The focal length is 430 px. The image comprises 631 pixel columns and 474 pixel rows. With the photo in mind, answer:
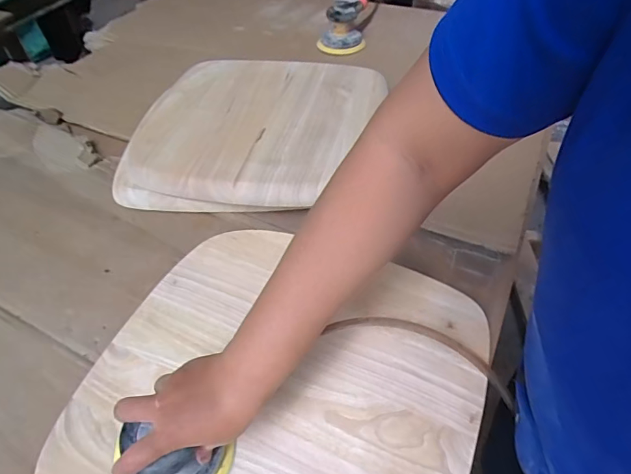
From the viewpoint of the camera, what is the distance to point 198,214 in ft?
2.288

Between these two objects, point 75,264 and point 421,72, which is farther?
point 75,264

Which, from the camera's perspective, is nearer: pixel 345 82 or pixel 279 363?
pixel 279 363

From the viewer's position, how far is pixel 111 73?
116.1 cm

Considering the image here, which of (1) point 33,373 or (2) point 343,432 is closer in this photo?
(2) point 343,432

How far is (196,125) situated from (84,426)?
1.578ft

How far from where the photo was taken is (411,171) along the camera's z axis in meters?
0.317

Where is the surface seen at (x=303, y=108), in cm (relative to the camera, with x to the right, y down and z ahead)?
(-2.1, -22.9, 77.6)

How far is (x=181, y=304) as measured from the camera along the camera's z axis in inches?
22.01

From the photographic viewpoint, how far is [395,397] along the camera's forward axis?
18.42 inches

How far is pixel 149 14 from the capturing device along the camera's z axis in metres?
1.238

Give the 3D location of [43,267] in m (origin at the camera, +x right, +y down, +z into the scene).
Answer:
(-0.408, 0.046, 0.652)

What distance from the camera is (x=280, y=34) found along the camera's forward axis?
3.739 ft

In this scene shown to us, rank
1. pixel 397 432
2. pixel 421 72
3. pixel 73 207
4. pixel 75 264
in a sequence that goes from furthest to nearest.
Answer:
pixel 73 207 → pixel 75 264 → pixel 397 432 → pixel 421 72

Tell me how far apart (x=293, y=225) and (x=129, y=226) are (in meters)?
0.267

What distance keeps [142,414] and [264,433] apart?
5.36 inches

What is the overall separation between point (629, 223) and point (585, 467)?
0.156m

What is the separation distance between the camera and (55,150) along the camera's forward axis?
82.7cm

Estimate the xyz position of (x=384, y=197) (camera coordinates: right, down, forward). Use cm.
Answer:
(5.1, -2.9, 32.4)

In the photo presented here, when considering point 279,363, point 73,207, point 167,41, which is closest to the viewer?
point 279,363

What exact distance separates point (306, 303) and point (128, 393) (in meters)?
0.283

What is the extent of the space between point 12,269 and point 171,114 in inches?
14.07

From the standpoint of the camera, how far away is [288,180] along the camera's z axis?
64.8 cm
